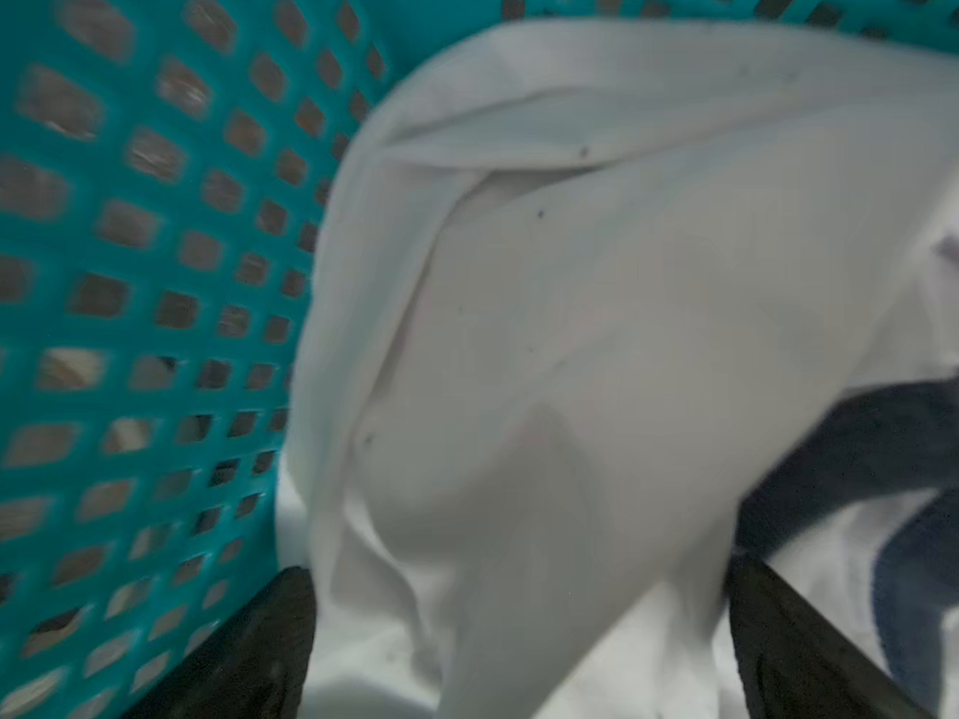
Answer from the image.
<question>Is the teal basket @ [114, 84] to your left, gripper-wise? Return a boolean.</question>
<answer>True</answer>
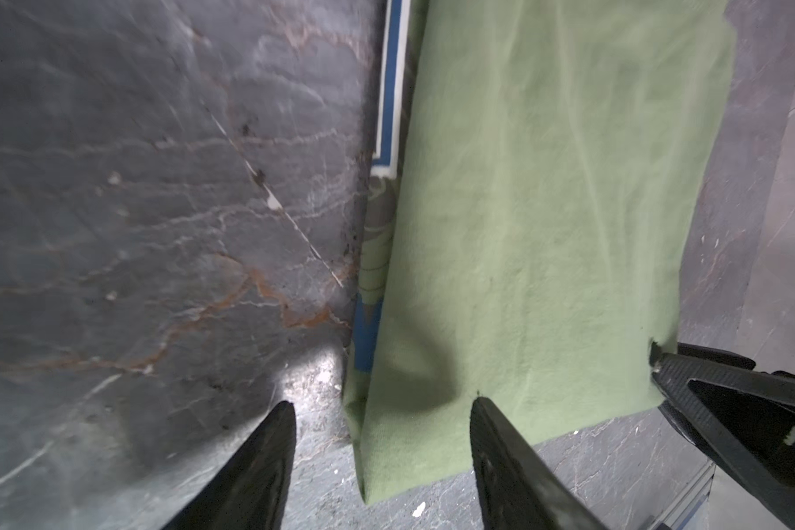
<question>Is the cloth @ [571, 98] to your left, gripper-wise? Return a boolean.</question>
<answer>False</answer>
